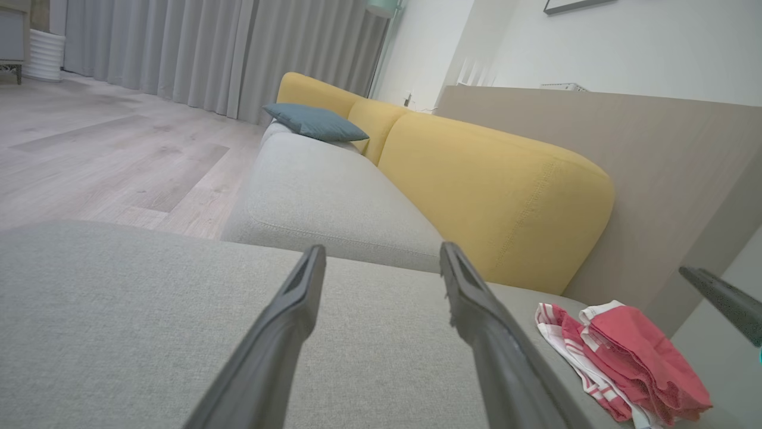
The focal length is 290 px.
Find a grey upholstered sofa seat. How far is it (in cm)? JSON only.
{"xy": [318, 197], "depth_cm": 72.6}
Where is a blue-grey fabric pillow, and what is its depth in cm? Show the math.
Pixel: (313, 123)
Endpoints: (263, 108), (369, 137)
Size in the image = sqrt((369 - 263)**2 + (137 - 108)**2) = 110 px
Real size ~ 65.5 cm
Distance from the camera = focal length * real size / size in the image = 290 * 65.5 / 110 = 172.7 cm
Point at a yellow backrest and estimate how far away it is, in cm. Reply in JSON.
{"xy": [514, 197], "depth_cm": 70.6}
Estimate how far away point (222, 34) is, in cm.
292.4
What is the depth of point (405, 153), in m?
1.359
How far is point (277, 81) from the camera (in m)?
3.262
